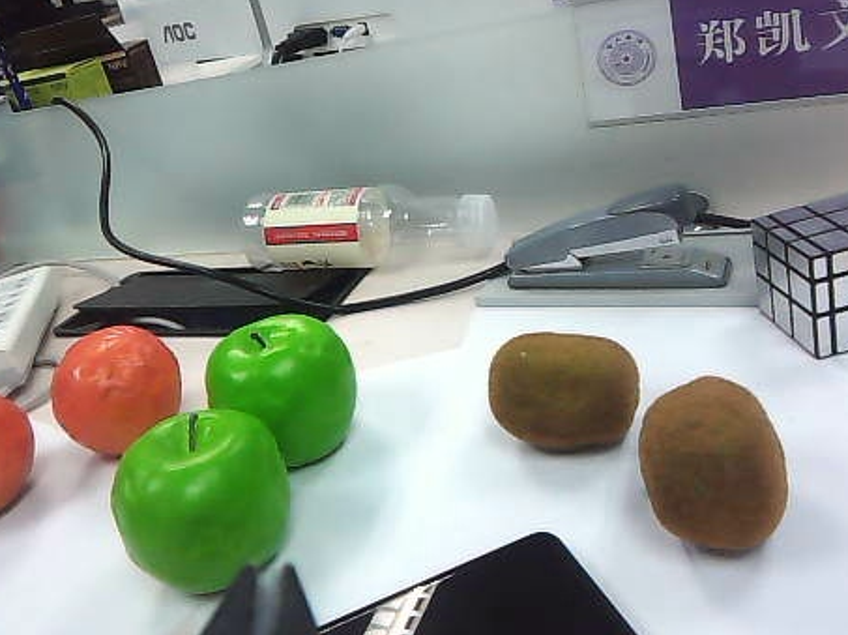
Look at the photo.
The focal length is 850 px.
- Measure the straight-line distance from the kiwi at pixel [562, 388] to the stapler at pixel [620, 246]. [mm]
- 169 mm
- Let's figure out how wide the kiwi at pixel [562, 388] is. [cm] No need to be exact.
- 7 cm
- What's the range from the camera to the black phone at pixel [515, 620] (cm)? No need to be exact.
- 32 cm
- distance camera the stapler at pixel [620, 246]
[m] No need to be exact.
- 0.53 m
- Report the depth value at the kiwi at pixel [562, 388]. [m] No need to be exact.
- 0.39 m
